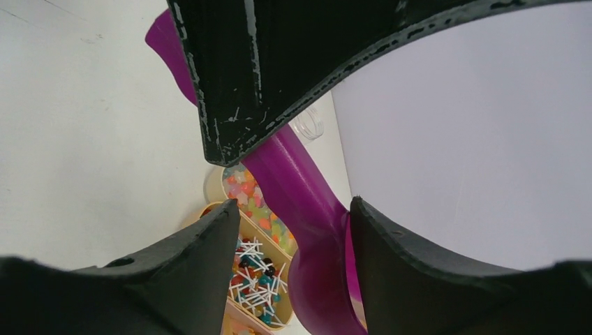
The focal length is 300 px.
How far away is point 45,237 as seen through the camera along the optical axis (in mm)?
272

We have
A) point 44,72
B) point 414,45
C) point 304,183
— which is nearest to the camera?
point 304,183

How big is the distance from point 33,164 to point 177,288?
310 mm

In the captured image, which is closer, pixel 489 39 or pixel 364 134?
pixel 489 39

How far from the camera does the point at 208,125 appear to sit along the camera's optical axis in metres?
0.11

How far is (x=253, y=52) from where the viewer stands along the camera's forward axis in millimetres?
94

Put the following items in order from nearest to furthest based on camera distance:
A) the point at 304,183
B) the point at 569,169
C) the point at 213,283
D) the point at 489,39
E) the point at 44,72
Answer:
1. the point at 213,283
2. the point at 304,183
3. the point at 44,72
4. the point at 569,169
5. the point at 489,39

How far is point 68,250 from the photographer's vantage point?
28.1 centimetres

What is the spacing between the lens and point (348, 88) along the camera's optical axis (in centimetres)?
85.7

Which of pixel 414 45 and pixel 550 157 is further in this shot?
pixel 414 45

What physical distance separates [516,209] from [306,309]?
0.55 metres

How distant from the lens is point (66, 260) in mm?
278

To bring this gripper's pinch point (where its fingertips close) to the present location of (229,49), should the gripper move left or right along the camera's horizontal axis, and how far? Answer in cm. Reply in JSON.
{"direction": "left", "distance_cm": 2.0}

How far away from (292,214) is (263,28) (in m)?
0.07

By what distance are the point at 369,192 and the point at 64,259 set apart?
59.8 cm

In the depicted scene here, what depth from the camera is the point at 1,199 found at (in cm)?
25.8

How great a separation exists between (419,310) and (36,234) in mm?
330

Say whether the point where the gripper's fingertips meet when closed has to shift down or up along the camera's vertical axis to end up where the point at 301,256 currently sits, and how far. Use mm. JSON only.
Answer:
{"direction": "down", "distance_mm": 21}

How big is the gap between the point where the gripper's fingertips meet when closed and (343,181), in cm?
61.3

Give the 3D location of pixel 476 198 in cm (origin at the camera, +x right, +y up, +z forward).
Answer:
(34.4, -5.4, 57.2)

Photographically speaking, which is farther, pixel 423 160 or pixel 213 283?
pixel 423 160

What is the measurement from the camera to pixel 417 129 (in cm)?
68.6

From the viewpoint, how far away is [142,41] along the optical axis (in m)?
0.43

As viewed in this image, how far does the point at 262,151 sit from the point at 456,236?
576 mm

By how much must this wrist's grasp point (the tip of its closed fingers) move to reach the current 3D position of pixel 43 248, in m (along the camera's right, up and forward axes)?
(-0.226, -0.053, 0.118)

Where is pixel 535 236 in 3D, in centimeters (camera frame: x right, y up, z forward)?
(40.0, -11.1, 49.8)

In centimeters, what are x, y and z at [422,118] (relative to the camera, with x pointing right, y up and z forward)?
(28.7, 11.7, 68.6)
